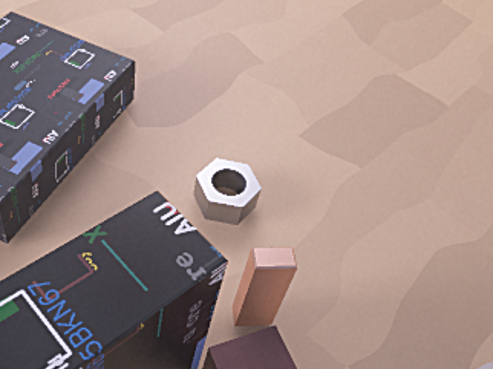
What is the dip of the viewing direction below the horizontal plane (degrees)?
about 48°
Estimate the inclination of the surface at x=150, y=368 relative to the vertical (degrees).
about 0°
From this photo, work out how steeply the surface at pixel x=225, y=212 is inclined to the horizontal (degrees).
about 89°
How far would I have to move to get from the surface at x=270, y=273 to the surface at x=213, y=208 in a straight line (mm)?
about 77 millimeters
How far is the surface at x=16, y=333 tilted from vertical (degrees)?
about 90°
